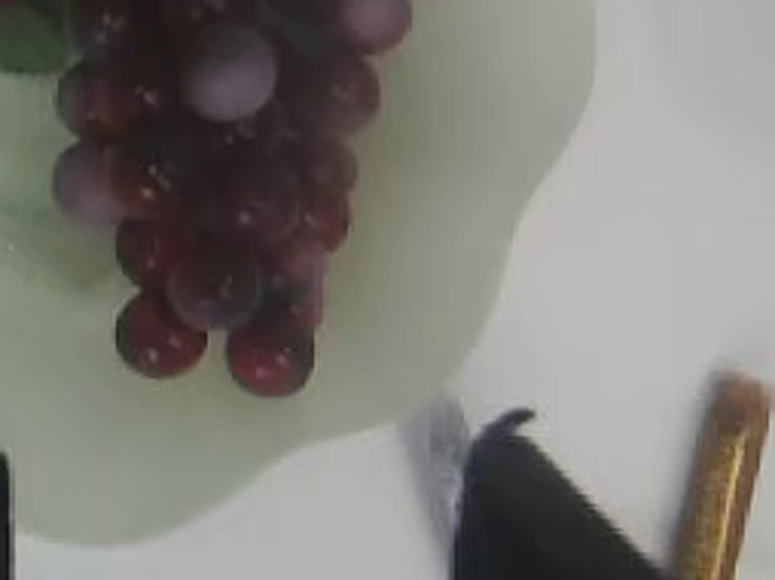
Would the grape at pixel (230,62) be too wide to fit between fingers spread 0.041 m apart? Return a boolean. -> False
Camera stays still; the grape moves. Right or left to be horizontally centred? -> right
